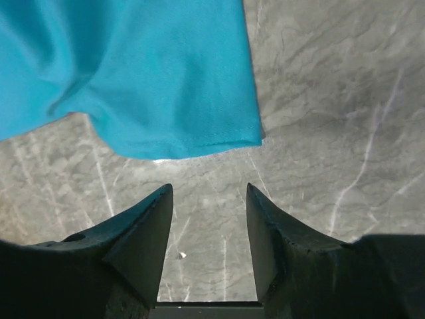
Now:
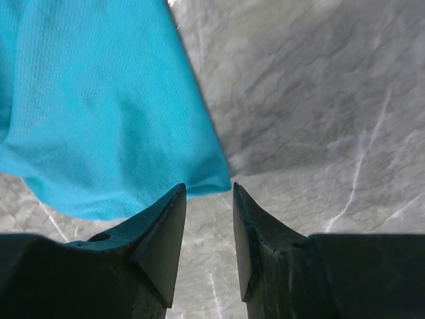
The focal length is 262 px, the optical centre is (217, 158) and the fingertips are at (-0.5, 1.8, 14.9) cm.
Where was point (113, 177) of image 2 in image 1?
[167, 121]
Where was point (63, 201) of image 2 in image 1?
[120, 137]
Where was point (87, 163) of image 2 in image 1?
[149, 106]
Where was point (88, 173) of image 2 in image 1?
[148, 114]
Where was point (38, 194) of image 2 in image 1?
[100, 132]
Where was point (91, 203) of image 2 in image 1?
[142, 142]
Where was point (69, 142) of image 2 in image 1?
[138, 88]
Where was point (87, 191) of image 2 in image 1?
[143, 129]
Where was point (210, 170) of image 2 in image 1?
[246, 127]
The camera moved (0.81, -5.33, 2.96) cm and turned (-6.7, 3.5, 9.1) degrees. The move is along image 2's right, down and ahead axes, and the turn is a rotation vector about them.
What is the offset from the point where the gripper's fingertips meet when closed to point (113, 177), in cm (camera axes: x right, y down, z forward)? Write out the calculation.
In image 1: (167, 121)
Lens distortion: small
Corrected for the turn = (167, 121) rotated by (6.7, -3.5, -9.1) degrees = (141, 99)
Disparity in y = 99 - 177 = -78 px
Pixels from centre = 99 - 158 = -59 px
Depth = (focal length * move down - pixels from centre * move ahead) / disparity = (262 * (-5.33) - (-59) * 2.96) / (-78) = (-1396.46 - (-174.64)) / (-78) = -1221.82 / (-78) = 15.7 cm
Right of the camera = (x - centre x) * depth / focal length = (113 - 217) * 15.7 / 262 = -6.2 cm
Down from the camera = (y - centre y) * depth / focal length = (177 - 158) * 15.7 / 262 = 1.1 cm
Offset = (right, down, depth) - fingertips = (-6.2, 1.1, 15.7) - (-0.5, 1.8, 14.9) = (-5.7, -0.7, 0.8) cm
If I closed now, would that point be between the fingertips? no
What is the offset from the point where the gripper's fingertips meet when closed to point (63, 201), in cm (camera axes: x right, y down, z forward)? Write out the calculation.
In image 1: (120, 137)
Lens distortion: small
Corrected for the turn = (120, 137) rotated by (6.7, -3.5, -9.1) degrees = (95, 123)
Disparity in y = 123 - 201 = -78 px
Pixels from centre = 123 - 158 = -35 px
Depth = (focal length * move down - pixels from centre * move ahead) / disparity = (262 * (-5.33) - (-35) * 2.96) / (-78) = (-1396.46 - (-103.6)) / (-78) = -1292.86 / (-78) = 16.6 cm
Right of the camera: about -9.9 cm
Down from the camera: about 2.8 cm
Offset = (right, down, depth) - fingertips = (-9.9, 2.8, 16.6) - (-0.5, 1.8, 14.9) = (-9.4, 1.0, 1.7) cm
If I closed now, would that point be between the fingertips? no
